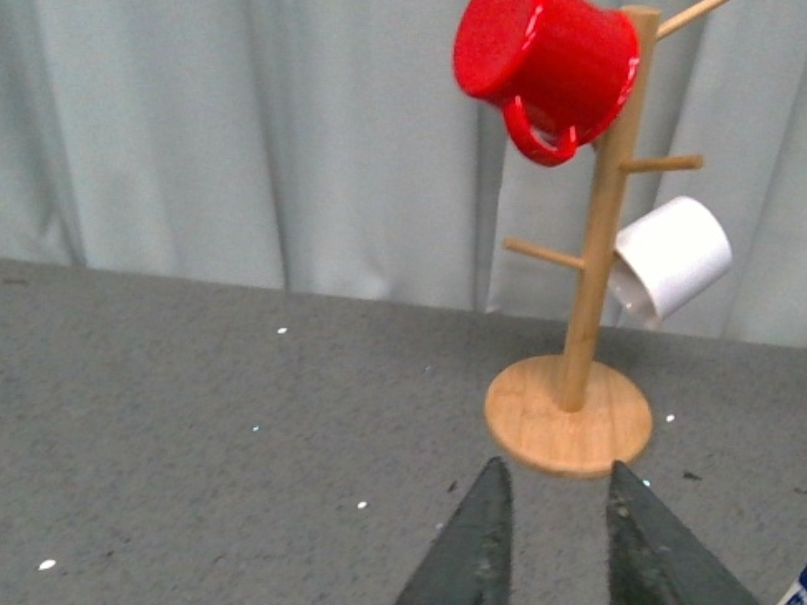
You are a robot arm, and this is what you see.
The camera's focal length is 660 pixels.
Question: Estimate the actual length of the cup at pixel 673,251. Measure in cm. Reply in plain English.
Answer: It's 9.2 centimeters long.

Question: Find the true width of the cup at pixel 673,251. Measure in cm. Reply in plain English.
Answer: Best guess: 6.3 centimeters.

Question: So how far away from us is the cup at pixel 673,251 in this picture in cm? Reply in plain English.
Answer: It's 42.8 centimeters away.

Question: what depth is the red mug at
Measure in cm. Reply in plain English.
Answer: Its depth is about 30.7 centimeters.

